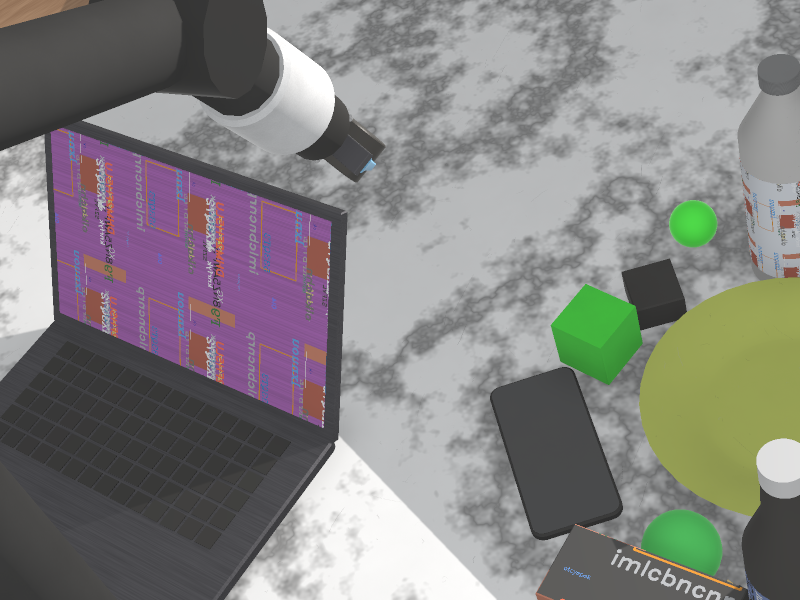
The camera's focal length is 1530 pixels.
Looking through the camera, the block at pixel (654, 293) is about 1.24 m away.
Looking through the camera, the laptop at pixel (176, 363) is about 1.32 m away.
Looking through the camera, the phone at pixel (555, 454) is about 1.19 m away.
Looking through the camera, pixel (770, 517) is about 0.90 m away.
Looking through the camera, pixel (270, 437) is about 1.26 m away.
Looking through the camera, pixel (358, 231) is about 1.40 m away.
